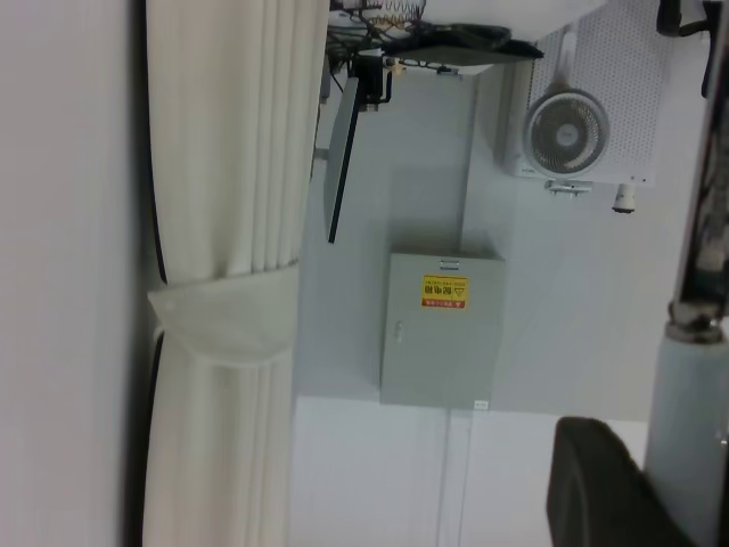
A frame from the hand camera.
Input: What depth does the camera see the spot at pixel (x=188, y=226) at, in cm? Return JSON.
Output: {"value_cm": 70.0}
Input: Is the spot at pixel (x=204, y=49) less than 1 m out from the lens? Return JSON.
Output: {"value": true}
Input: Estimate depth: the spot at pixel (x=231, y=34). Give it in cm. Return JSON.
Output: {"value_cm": 65.2}
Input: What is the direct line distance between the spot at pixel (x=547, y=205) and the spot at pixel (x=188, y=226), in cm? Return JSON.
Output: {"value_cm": 245.4}
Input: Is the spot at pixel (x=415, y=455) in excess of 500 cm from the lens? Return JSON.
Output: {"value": false}
